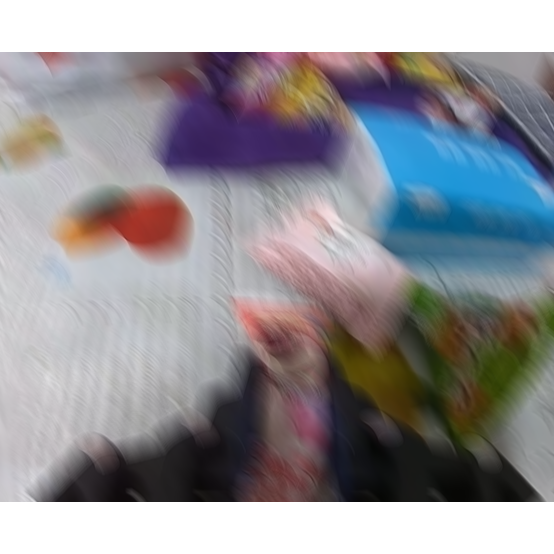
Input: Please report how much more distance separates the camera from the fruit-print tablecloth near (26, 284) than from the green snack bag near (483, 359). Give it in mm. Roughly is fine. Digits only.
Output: 40
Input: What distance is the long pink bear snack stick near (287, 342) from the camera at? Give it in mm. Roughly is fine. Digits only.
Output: 119
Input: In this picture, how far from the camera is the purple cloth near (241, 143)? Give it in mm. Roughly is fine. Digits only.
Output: 204
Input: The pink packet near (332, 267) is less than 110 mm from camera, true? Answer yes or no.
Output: No
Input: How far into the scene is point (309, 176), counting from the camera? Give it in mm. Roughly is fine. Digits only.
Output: 224
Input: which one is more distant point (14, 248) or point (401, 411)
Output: point (14, 248)
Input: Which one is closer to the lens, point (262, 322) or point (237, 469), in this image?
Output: point (237, 469)
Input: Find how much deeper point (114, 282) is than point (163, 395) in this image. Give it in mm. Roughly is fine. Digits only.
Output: 31
